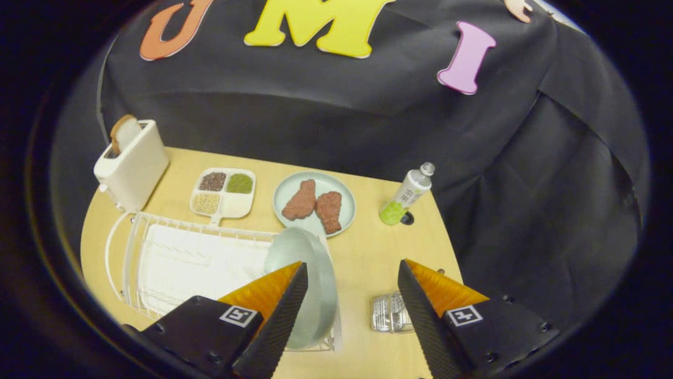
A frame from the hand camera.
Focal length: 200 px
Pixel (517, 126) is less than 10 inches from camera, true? no
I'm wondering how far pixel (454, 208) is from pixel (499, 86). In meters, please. 0.740 meters
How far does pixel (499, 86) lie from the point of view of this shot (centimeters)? 43.7 centimeters
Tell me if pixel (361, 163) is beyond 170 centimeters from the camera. no
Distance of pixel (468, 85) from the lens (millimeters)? 453 millimeters
